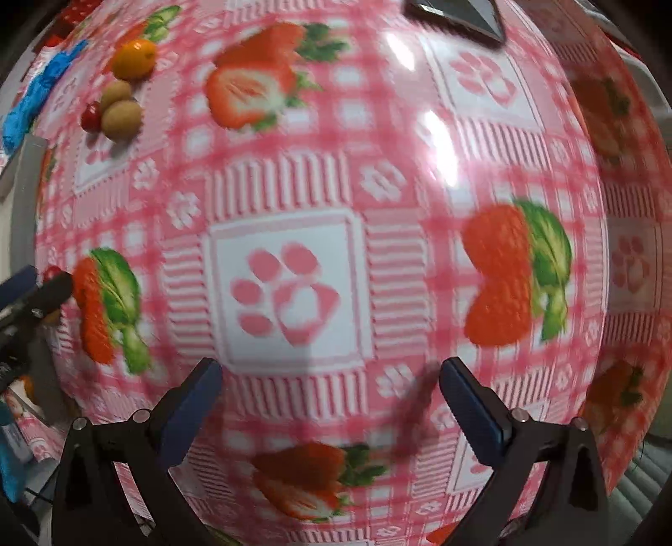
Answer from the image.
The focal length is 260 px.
Input: which one is more distant the spot at pixel (402,471) or the spot at pixel (519,119)
Output: the spot at pixel (402,471)
Input: quick q: the spot at pixel (358,448) under 6 centimeters from the cam? Yes or no?
Output: no
Input: What's the distance between the spot at pixel (519,119) and the spot at pixel (402,471) (cm)?
Output: 25.8 centimeters
Input: From the spot at pixel (420,206), how far is the spot at pixel (358,448) (cm)?
Output: 15.1 centimeters
Input: In three-dimensional space, how far apart are the spot at pixel (244,272) and the spot at pixel (284,148) (cm)?
Output: 7.0 centimeters
Input: Depth of the spot at pixel (284,148) from the viewer (cm)?
Output: 12.3 centimeters
